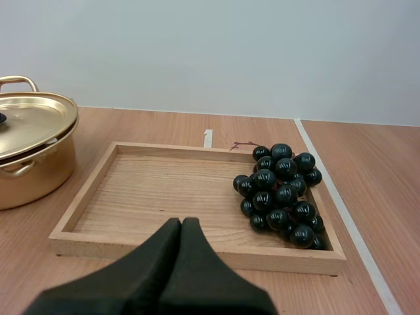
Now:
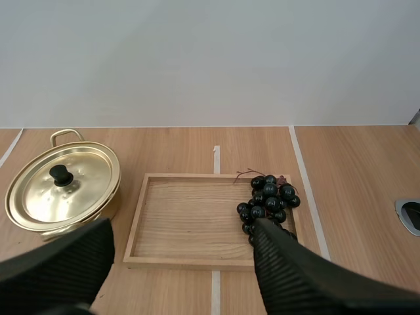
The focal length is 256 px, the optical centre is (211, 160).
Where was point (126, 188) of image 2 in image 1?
[86, 160]
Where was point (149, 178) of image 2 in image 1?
[117, 146]
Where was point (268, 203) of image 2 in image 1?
[279, 166]
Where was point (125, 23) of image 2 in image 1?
out of view
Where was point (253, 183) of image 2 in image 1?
[256, 153]
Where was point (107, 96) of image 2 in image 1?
[84, 62]
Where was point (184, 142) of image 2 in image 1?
[169, 123]
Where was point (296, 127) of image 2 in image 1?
[302, 121]
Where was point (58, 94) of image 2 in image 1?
[24, 54]
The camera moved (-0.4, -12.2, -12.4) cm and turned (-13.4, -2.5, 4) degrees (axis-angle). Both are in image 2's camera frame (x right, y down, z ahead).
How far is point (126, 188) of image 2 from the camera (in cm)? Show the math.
Match in image 1: (86, 160)
Lens distortion: small
Corrected for the turn = (86, 160) rotated by (13.4, 2.5, -4) degrees = (95, 108)
Disparity in y = 108 - 188 = -80 px
Pixels from centre = 108 - 160 = -52 px
Depth = (focal length · move down - pixels from centre · move ahead) / disparity = (256 · (-12.2) - (-52) · (-12.4)) / (-80) = (-3123.2 - 644.8) / (-80) = -3768 / (-80) = 47.1 cm
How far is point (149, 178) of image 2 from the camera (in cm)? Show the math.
Match in image 1: (117, 146)
Lens distortion: small
Corrected for the turn = (117, 146) rotated by (13.4, 2.5, -4) degrees = (123, 91)
Disparity in y = 91 - 178 = -87 px
Pixels from centre = 91 - 160 = -69 px
Depth = (focal length · move down - pixels from centre · move ahead) / disparity = (256 · (-12.2) - (-69) · (-12.4)) / (-87) = (-3123.2 - 855.6) / (-87) = -3978.8 / (-87) = 45.7 cm
